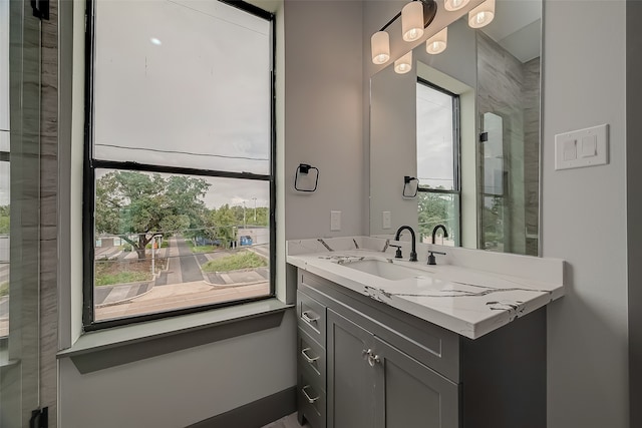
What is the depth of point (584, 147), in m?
0.829
